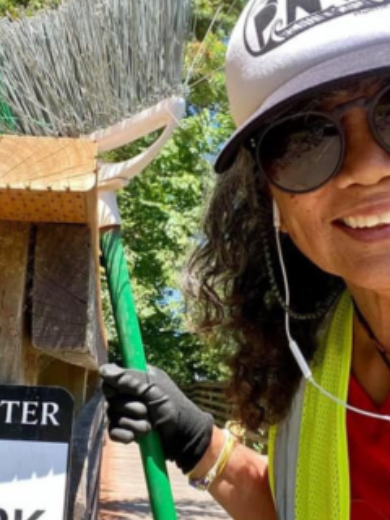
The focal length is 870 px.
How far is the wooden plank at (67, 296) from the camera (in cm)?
56.8
